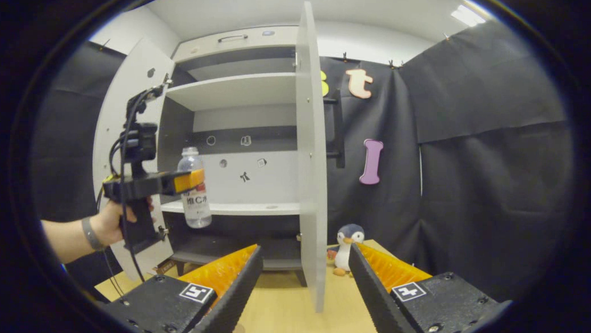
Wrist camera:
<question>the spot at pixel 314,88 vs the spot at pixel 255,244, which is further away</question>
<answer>The spot at pixel 255,244</answer>
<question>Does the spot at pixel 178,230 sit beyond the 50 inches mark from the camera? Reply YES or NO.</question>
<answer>NO</answer>
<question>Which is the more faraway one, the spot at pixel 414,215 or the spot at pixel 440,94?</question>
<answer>The spot at pixel 414,215</answer>
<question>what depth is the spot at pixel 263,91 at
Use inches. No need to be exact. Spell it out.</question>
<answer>Twenty-four inches</answer>
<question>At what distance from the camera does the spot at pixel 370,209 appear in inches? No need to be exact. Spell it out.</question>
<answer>Forty inches</answer>
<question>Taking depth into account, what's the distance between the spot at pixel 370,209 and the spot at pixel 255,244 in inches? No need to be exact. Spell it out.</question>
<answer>Twenty-eight inches</answer>
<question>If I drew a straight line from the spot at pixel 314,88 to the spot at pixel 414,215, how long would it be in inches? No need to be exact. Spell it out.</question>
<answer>Forty-six inches</answer>
